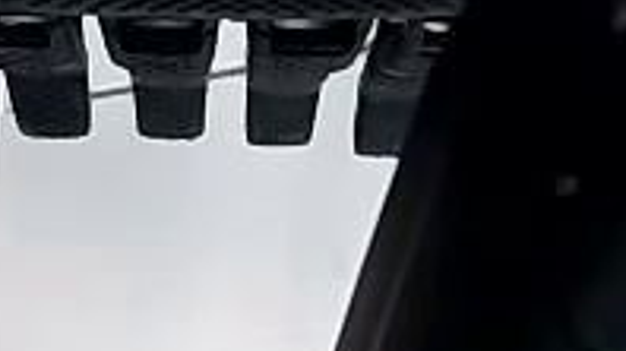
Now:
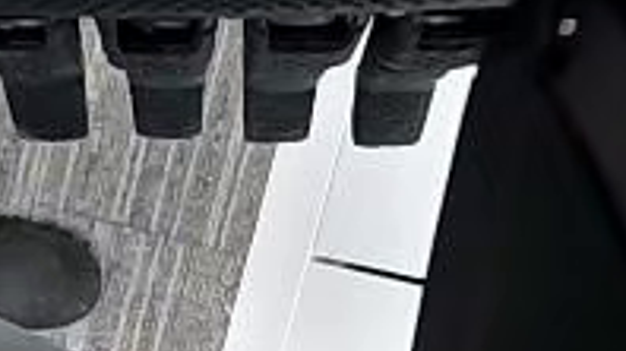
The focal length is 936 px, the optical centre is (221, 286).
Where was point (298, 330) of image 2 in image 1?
[0, 188]
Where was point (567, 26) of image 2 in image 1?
on the gripper
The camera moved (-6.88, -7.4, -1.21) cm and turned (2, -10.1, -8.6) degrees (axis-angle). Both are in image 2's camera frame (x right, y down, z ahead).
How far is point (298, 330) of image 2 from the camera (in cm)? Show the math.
Match in image 1: (0, 188)
Lens distortion: small
Corrected for the turn = (0, 188) rotated by (-2, 10.1, 8.6) degrees = (183, 204)
Parallax in y = 204 - 330 = -126 px
Pixels from centre = 204 - 286 = -82 px
Depth = (focal length * move down - pixels from centre * move ahead) / parallax = (936 * (-7.4) - (-82) * (-1.21)) / (-126) = (-6926.4 - 99.22) / (-126) = -7025.62 / (-126) = 55.8 cm
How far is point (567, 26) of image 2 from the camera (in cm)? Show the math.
Match in image 1: it moves with the camera, so can't triangulate
Estimated depth ≈ 5.2 cm
